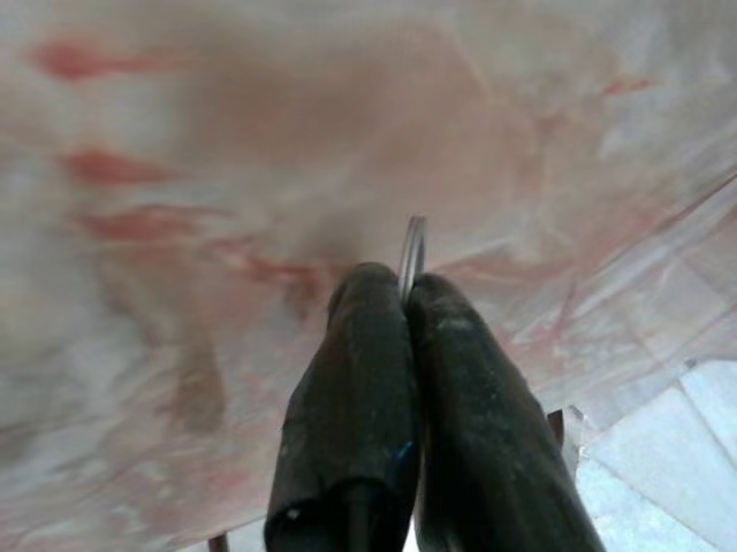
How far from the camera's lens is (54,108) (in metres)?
0.091

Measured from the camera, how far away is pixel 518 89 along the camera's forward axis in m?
0.121

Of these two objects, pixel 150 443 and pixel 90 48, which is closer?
pixel 90 48

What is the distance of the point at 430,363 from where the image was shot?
0.065m

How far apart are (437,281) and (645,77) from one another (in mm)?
99

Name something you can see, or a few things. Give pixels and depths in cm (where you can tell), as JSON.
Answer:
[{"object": "ring", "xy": [413, 257]}, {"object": "board", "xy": [232, 173], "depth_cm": 10.8}]

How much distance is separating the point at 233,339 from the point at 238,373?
2.5 cm

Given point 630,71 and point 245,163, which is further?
point 630,71

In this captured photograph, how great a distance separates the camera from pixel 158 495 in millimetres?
247

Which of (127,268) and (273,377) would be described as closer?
(127,268)

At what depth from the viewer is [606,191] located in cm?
17.5

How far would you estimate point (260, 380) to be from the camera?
188 millimetres

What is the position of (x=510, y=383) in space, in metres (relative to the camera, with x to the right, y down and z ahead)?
(0.019, 0.015, 0.062)

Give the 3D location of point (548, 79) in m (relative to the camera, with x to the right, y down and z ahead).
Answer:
(0.047, -0.050, 0.121)

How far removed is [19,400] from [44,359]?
25 mm

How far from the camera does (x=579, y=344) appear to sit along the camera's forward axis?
31.5 centimetres

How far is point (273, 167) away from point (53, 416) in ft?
0.425

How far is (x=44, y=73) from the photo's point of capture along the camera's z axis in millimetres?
87
